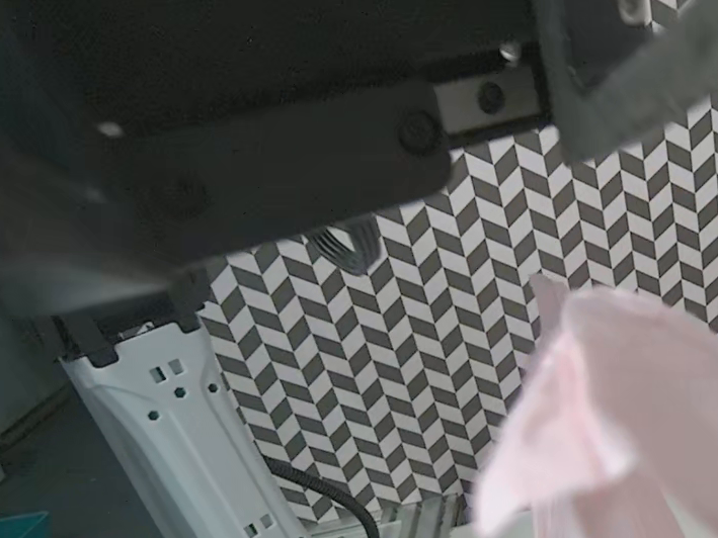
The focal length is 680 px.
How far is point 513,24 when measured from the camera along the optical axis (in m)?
0.131

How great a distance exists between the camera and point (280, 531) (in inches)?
18.71

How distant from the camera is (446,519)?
771 millimetres

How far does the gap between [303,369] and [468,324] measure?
187 millimetres

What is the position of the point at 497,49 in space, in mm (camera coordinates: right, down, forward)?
(26, -38, 134)

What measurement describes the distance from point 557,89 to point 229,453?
1.239 ft

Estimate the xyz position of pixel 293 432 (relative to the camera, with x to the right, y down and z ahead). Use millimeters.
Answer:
(-69, 178, 847)

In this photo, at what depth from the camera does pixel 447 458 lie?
811 millimetres

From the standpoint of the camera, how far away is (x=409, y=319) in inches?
30.47

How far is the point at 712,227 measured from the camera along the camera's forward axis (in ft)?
2.176

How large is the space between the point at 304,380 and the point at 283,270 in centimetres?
11.8

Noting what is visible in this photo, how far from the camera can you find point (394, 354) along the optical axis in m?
0.789

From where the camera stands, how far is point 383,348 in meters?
0.790

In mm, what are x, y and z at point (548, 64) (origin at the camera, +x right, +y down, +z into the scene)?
(34, -35, 128)

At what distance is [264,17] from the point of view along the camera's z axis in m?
0.129
